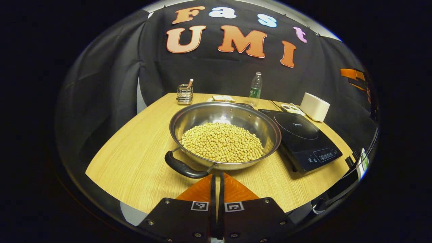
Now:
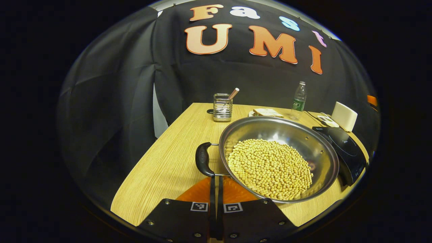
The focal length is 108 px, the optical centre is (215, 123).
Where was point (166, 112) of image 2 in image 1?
[148, 102]
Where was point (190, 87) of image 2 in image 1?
[168, 80]
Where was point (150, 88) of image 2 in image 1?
[135, 81]
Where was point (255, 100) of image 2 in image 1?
[220, 90]
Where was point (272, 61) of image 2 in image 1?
[239, 56]
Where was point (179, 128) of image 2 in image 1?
[151, 110]
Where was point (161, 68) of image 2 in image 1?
[145, 65]
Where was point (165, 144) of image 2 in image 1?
[140, 119]
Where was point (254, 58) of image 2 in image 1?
[222, 55]
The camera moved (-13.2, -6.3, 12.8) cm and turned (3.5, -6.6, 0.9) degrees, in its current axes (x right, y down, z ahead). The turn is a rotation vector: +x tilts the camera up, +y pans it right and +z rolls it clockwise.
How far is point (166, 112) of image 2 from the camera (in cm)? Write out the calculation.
Same point in image 1: (148, 102)
Lens distortion: too large to triangulate
Depth ≈ 73.4 cm
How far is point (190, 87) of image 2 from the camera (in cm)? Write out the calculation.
Same point in image 1: (168, 80)
Lens distortion: too large to triangulate
Depth ≈ 69.7 cm
